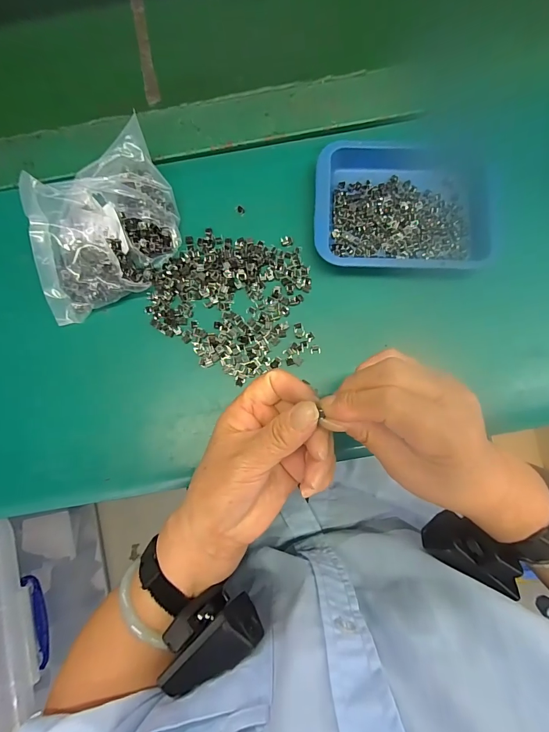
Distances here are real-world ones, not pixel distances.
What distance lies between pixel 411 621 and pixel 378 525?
106 mm

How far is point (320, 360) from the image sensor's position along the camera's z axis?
31.5 cm

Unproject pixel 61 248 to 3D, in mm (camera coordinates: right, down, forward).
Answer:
(-175, -96, 296)

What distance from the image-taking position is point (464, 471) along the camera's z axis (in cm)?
18.6

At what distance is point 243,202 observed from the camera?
34.3 cm

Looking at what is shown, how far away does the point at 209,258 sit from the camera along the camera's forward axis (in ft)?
1.078

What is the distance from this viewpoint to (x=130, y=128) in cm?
30.5

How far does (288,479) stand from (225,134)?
325mm

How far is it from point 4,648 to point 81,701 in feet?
1.846

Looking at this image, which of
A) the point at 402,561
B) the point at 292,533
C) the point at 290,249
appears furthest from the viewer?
the point at 292,533

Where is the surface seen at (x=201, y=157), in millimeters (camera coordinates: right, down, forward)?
(-70, -200, 346)

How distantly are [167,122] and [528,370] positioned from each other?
0.408m

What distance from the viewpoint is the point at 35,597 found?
0.683 metres

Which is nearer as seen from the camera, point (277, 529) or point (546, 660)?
point (546, 660)

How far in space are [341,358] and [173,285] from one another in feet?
0.537

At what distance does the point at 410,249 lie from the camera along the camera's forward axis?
32.3cm

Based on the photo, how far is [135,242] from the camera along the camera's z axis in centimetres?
31.9

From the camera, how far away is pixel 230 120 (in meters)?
0.353

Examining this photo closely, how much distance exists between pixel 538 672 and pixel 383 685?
0.264 feet

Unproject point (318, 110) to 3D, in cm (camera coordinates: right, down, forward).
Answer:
(4.2, -24.3, 34.4)

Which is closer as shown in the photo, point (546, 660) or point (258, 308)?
point (546, 660)

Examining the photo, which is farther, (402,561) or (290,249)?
(290,249)

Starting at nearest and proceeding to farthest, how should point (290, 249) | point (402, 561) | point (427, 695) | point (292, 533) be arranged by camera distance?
point (427, 695) → point (402, 561) → point (290, 249) → point (292, 533)
